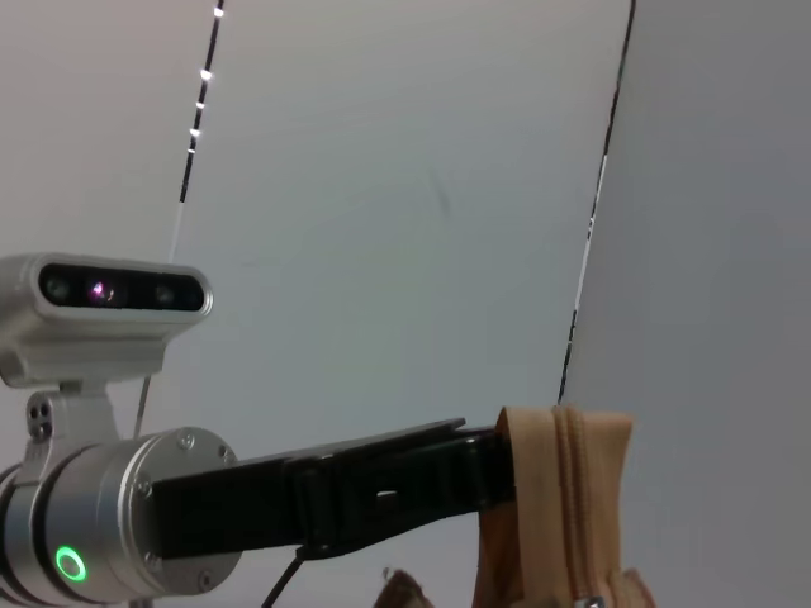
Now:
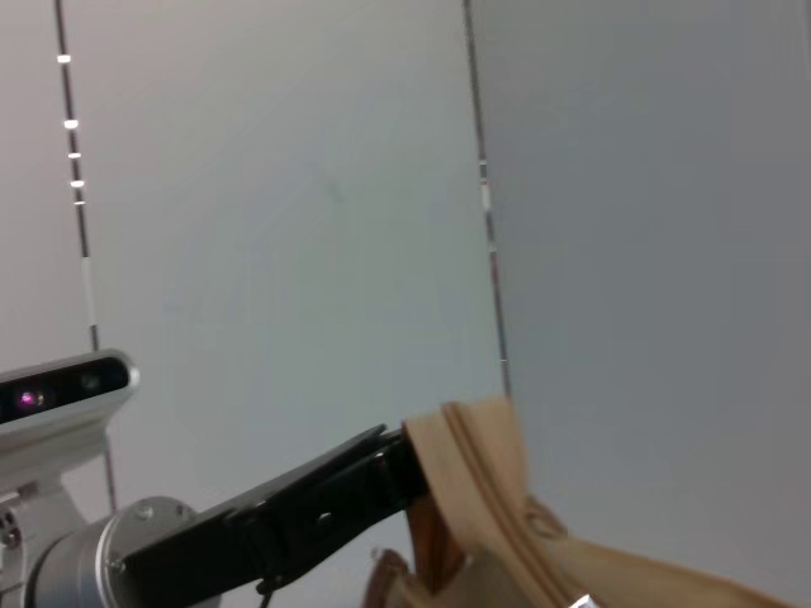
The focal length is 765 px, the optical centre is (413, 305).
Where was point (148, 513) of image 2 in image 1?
[190, 444]
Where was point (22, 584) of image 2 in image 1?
[38, 483]
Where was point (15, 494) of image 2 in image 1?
[56, 388]
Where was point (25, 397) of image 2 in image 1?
[97, 288]
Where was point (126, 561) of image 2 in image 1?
[154, 487]
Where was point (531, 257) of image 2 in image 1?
[619, 324]
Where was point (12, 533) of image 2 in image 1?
[42, 427]
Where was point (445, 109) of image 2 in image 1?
[571, 153]
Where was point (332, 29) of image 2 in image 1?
[481, 46]
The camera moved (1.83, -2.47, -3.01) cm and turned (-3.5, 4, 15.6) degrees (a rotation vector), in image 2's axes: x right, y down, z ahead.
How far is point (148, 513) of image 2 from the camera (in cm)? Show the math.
Match in image 1: (190, 444)
Lens distortion: small
Without the rotation = (190, 444) rotated by (3.5, -4, -15.6) degrees = (175, 462)
Shift in y = 462 - 513 = -51 px
Pixels from centre = 462 - 305 = 157 px
Depth = (focal length * move down - pixels from centre * move ahead) / shift = (765 * (-2.47) - 157 * (-3.01)) / (-51) = (-1889.55 - (-472.57)) / (-51) = -1416.98 / (-51) = 27.8 cm
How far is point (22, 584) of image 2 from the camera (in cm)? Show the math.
Match in image 1: (38, 483)
Lens distortion: small
Without the rotation = (38, 483) rotated by (3.5, -4, -15.6) degrees = (34, 543)
Shift in y = 543 - 584 = -41 px
Pixels from centre = 543 - 305 = 238 px
Depth = (focal length * move down - pixels from centre * move ahead) / shift = (765 * (-2.47) - 238 * (-3.01)) / (-41) = (-1889.55 - (-716.38)) / (-41) = -1173.17 / (-41) = 28.6 cm
